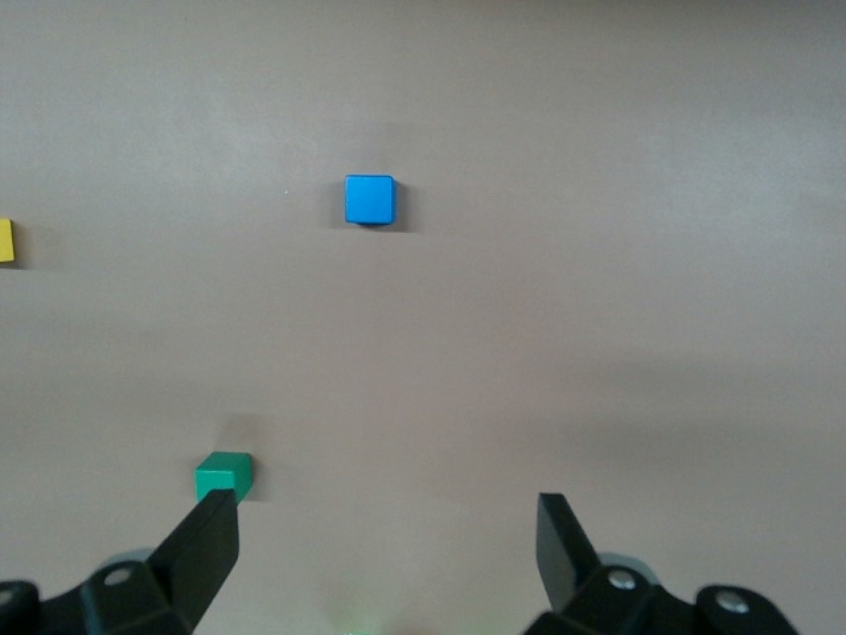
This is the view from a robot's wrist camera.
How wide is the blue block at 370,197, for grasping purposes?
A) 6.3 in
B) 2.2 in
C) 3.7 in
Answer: B)
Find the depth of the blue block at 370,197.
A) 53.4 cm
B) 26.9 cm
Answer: A)
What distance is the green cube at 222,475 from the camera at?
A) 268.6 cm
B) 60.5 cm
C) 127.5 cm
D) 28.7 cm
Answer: B)
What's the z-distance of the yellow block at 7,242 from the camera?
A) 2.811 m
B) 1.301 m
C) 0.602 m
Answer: C)
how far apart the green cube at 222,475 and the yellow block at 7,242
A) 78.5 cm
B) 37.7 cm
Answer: B)
